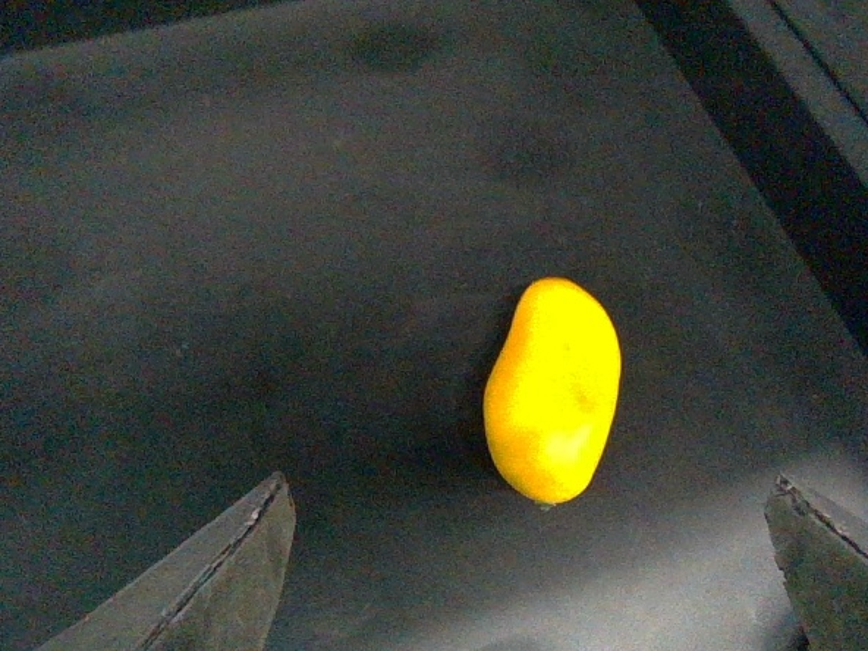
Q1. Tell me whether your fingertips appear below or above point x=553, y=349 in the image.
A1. Below

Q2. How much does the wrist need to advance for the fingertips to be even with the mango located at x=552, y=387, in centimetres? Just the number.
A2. 14.9

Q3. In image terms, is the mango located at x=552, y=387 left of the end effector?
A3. No

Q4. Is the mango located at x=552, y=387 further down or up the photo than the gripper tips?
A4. Up

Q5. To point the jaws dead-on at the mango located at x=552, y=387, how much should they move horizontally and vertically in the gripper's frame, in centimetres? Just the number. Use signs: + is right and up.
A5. [2.9, -7.6]

